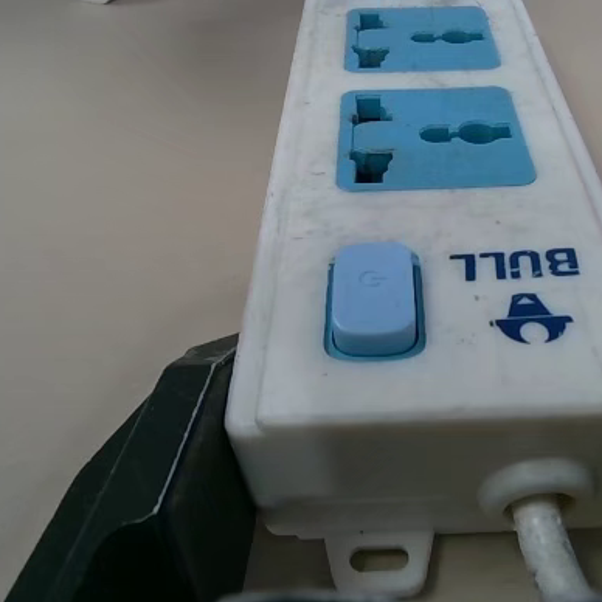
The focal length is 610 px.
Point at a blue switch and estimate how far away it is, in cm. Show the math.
Position in the image: (370, 300)
Endpoints: (331, 300), (416, 300)
Span in pixels = 416 - 331 = 85 px
True span ~ 1.0 cm
Depth = focal length * true span / span in pixels = 610 * 1.0 / 85 = 7.2 cm
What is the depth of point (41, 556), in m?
0.06
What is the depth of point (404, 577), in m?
0.09
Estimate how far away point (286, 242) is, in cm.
8.9
